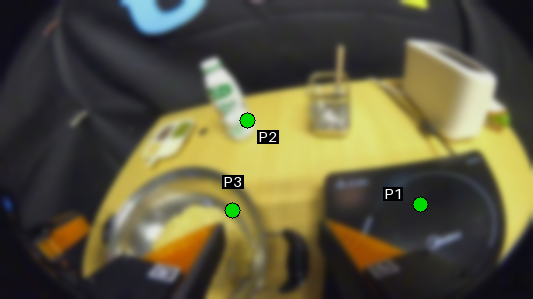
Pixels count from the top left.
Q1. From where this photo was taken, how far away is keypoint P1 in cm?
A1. 16.1cm

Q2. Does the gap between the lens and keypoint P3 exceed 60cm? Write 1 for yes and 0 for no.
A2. 0

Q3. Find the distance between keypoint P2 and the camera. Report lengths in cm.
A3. 40.2cm

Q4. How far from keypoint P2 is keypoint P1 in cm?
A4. 36.7cm

